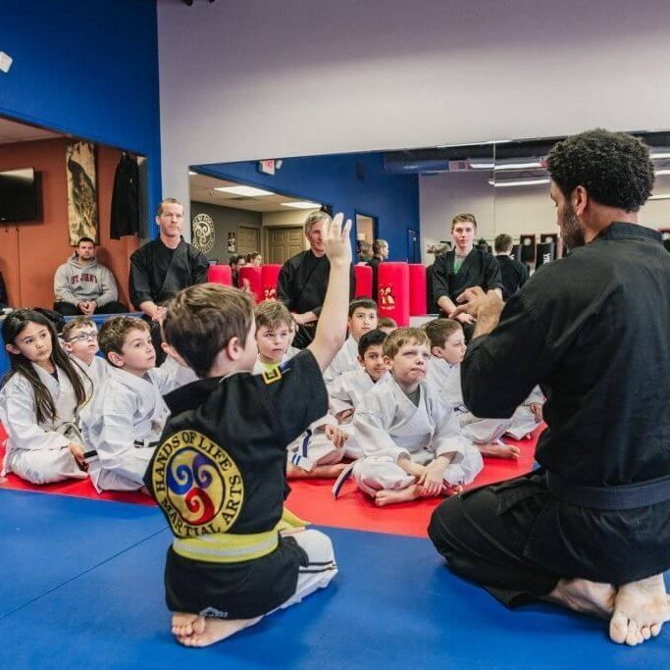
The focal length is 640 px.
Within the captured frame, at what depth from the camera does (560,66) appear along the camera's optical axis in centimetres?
609

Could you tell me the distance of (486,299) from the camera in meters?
2.29

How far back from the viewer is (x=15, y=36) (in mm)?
5891

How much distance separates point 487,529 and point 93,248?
21.7 feet

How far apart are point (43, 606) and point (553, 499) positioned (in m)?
1.78

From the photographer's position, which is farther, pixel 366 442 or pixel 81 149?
pixel 81 149

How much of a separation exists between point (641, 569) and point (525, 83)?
5333mm

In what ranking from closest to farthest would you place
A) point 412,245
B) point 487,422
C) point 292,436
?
point 292,436 → point 487,422 → point 412,245

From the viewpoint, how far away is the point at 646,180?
1.99 meters

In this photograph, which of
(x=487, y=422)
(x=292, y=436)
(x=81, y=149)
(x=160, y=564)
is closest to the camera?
(x=292, y=436)

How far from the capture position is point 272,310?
13.1 ft

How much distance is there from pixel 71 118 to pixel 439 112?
375cm

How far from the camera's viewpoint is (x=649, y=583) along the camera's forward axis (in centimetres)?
204

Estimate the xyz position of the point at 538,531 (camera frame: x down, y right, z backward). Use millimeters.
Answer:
(663, 686, -2156)

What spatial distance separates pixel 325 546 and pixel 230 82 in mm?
6208

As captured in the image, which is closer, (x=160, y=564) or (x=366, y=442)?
(x=160, y=564)

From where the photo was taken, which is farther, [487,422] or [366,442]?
[487,422]

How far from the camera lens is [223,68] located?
7234 mm

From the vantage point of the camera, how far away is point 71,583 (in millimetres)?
2359

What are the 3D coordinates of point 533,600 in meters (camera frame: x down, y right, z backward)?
(0.93, 0.70, -2.24)

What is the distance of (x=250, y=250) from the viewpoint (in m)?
8.05

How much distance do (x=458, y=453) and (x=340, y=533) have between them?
3.04 ft

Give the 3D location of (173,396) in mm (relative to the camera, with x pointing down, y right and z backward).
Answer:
(192, -503, -1983)
